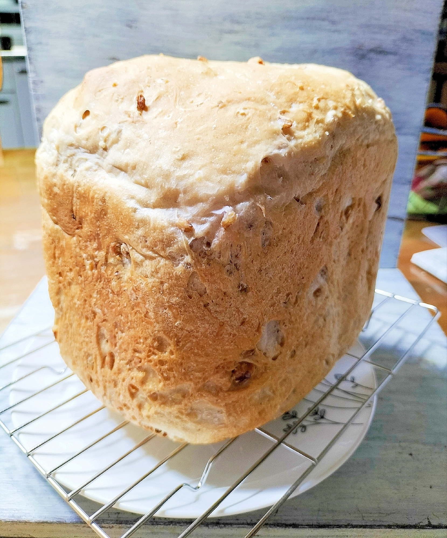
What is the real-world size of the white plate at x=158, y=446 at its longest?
17.3 centimetres.
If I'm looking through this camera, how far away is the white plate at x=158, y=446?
32.7 centimetres.
